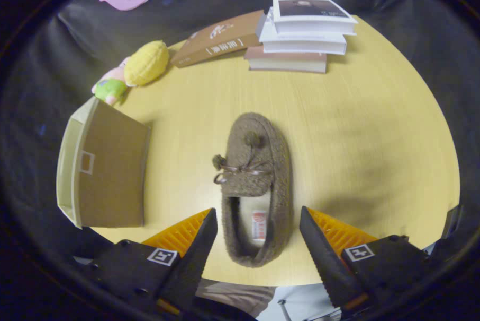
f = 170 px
<question>Teleop here, how wide is the brown shoe so I can set the jaws (cm)? No need to be exact. Leave out the unit.</question>
<answer>9</answer>
<question>What's the range from the camera to the brown shoe (cm)? No need to be exact. Leave out the unit.</question>
<answer>19</answer>
<question>Between the brown shoe @ [257, 181] and the tabletop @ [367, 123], how far is it (cm)? No need to be exact. Leave out the unit.</question>
<answer>20</answer>
<question>Checking: how far is the tabletop from my camera right now (cm)? No need to be exact. Leave out the unit.</question>
<answer>24</answer>
